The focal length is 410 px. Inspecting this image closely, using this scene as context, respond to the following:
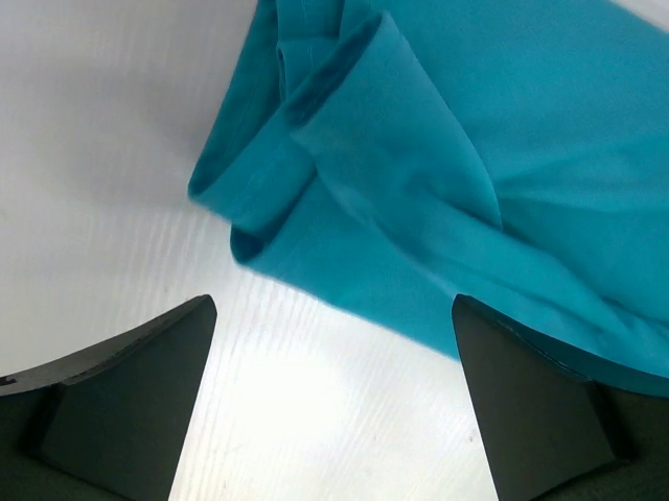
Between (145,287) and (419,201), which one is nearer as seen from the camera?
(419,201)

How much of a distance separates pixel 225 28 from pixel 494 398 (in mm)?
156

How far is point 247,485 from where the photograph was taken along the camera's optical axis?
26.6cm

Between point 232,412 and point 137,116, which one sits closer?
point 137,116

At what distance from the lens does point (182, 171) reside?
17.3 centimetres

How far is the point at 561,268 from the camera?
19.2 cm

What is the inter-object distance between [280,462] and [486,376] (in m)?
0.19

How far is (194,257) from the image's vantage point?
0.627 feet

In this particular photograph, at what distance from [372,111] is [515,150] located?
0.07m

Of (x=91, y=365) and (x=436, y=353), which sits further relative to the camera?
(x=436, y=353)

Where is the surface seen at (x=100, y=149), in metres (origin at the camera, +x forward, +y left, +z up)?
(0.165, 0.096, 0.044)

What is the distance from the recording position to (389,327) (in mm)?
220

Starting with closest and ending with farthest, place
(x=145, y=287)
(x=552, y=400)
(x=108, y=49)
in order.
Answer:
1. (x=552, y=400)
2. (x=108, y=49)
3. (x=145, y=287)

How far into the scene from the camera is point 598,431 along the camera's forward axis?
0.220ft

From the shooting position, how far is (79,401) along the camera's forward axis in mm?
73

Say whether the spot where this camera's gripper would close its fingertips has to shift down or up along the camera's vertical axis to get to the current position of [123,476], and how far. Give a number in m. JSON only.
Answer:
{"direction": "down", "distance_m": 0.030}

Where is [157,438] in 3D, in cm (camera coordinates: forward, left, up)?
(10.3, 4.5, -4.6)

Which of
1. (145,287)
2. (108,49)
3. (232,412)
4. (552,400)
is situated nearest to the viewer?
(552,400)

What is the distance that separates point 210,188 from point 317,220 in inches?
1.73

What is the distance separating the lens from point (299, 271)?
185 mm

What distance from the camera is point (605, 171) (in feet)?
0.61

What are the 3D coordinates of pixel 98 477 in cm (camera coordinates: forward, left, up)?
(7.8, 4.6, -4.3)

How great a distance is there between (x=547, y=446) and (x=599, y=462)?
0.02m

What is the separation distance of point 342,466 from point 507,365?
20.5cm

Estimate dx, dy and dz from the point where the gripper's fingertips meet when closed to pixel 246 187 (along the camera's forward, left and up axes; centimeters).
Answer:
(0.9, 3.3, 4.4)

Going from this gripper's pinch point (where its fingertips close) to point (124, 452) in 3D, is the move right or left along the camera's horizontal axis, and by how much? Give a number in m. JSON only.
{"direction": "left", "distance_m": 0.044}

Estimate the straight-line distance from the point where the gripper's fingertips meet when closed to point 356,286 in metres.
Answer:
0.05
